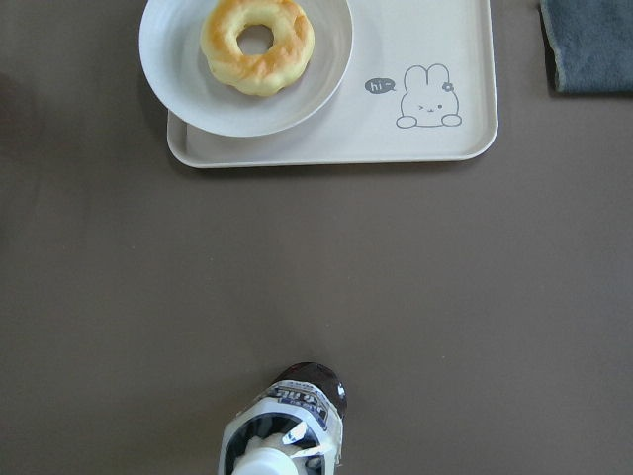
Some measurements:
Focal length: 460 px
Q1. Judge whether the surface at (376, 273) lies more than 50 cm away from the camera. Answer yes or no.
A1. No.

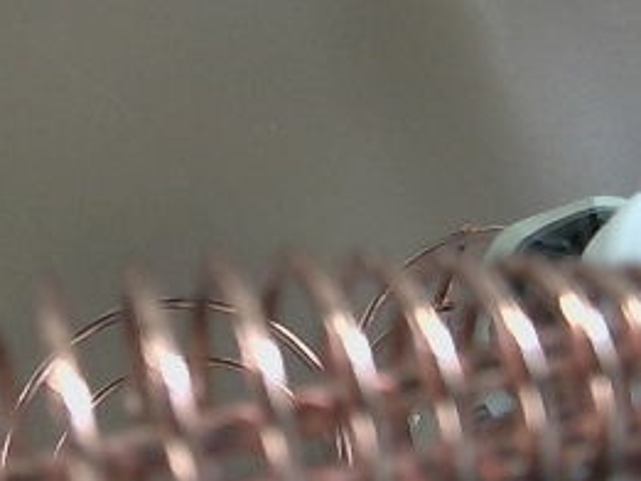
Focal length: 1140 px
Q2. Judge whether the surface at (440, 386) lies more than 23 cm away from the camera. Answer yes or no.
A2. No.

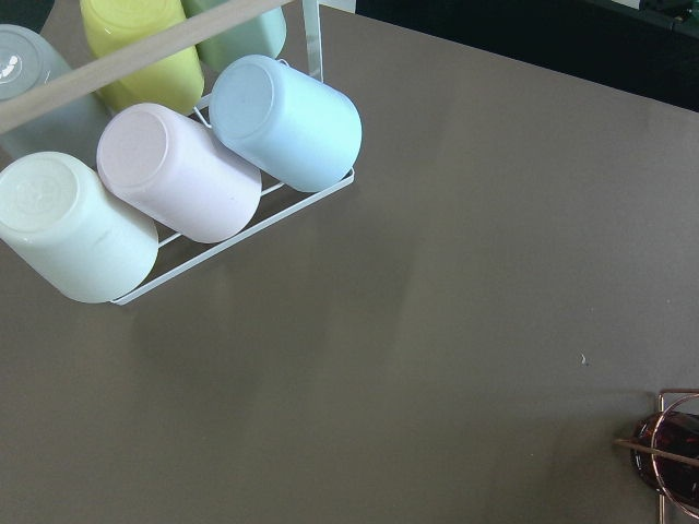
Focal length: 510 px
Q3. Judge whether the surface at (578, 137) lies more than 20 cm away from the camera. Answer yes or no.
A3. Yes.

